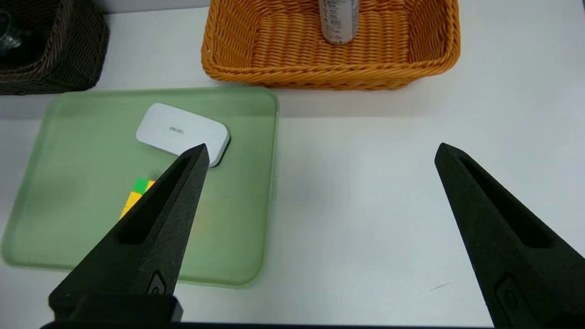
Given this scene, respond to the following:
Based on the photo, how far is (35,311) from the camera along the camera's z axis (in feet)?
1.276

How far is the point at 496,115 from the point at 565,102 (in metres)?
0.083

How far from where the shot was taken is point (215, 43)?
1.240 ft

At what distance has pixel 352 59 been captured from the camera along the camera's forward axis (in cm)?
41.8

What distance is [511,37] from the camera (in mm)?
401

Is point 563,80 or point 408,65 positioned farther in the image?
point 563,80

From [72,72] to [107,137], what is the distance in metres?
0.108

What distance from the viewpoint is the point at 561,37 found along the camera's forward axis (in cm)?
38.9

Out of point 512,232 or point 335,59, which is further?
point 335,59

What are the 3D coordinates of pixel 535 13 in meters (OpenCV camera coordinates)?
(0.335, -0.208, 0.406)

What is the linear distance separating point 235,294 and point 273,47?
344 mm

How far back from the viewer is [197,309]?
0.357 m

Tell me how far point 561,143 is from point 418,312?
261 mm

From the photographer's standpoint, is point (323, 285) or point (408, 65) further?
point (323, 285)

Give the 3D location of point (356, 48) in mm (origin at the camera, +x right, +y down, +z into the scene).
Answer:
(91, -165, 423)

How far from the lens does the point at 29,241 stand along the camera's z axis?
1.381 feet

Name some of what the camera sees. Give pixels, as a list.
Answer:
- glass cup (6, 37)

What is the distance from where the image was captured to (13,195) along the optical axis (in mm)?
452
